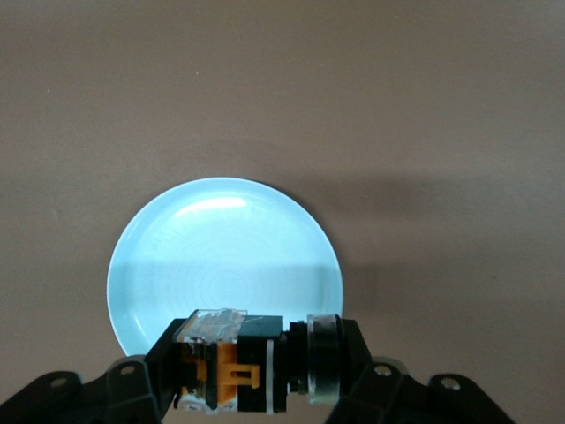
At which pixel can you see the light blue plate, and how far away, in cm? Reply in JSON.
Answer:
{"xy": [221, 256], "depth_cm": 27.4}

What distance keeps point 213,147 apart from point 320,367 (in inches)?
7.85

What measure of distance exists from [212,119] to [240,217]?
0.082 m

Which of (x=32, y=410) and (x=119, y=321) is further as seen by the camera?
(x=119, y=321)

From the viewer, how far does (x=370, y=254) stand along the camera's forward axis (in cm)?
28.1

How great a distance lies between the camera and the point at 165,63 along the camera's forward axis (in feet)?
0.894

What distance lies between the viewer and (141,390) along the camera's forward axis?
0.318 ft

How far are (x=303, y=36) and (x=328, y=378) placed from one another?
0.248 metres

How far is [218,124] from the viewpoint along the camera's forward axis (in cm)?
27.5

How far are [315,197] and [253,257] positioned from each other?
0.069 m

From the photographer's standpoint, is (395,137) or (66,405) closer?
(66,405)

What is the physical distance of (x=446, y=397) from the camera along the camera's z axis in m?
0.097

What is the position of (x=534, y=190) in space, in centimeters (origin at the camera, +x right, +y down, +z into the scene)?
(20.3, -2.1, 27.6)

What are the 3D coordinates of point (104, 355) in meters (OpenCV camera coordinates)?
(-0.154, 0.119, 0.290)

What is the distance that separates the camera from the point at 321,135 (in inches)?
10.83

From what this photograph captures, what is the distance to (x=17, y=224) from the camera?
282mm

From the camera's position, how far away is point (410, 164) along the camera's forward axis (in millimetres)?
276

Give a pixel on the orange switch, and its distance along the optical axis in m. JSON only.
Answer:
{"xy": [238, 367], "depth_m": 0.124}

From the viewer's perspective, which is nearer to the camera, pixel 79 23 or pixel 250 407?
pixel 250 407
